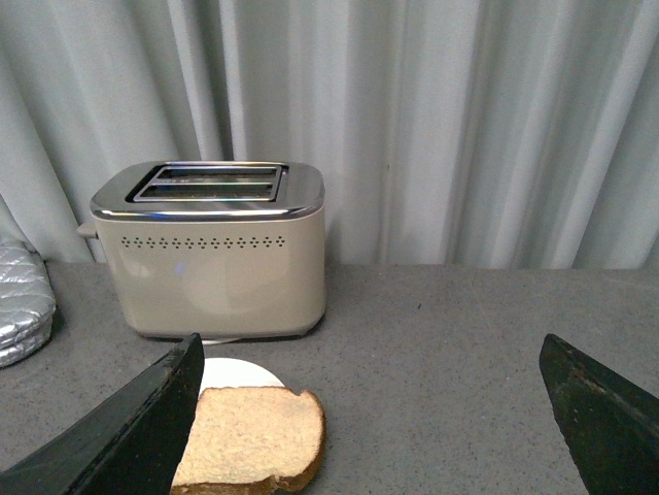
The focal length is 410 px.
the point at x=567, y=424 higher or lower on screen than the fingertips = lower
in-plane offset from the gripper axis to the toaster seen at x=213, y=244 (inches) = 5 to the left; 5 down
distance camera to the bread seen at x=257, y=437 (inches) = 14
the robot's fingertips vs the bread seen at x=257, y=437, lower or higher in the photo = higher
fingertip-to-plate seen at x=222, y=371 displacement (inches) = 5 to the left; 11 down; 10 forward
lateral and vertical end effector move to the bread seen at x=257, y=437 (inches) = 3 to the left; 10 down
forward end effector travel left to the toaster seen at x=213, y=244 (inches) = 12
